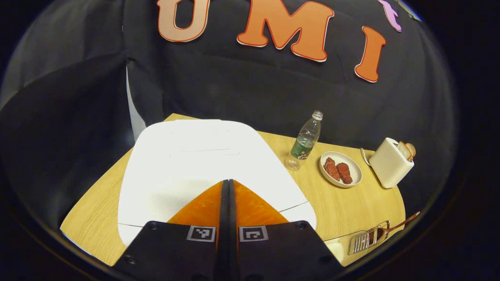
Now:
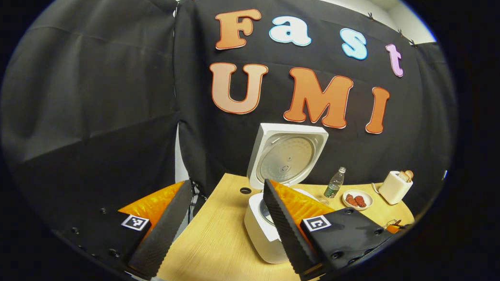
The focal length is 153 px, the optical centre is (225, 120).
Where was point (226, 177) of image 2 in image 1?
[171, 118]
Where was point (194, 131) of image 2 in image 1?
[147, 70]
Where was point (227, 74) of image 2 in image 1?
[173, 5]
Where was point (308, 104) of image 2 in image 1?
[271, 26]
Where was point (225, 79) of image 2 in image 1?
[171, 9]
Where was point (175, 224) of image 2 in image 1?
on the gripper
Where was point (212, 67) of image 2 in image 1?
[159, 2]
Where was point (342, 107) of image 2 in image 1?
[320, 36]
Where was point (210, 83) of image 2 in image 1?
[157, 17]
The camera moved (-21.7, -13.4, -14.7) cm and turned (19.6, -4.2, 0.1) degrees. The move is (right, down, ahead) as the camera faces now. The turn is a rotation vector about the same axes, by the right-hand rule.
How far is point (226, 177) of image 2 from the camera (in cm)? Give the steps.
Same point in image 1: (171, 118)
Lens distortion: too large to triangulate
Depth ≈ 82.9 cm
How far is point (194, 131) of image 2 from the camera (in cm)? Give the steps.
Same point in image 1: (147, 70)
Lens distortion: too large to triangulate
Depth ≈ 101.6 cm
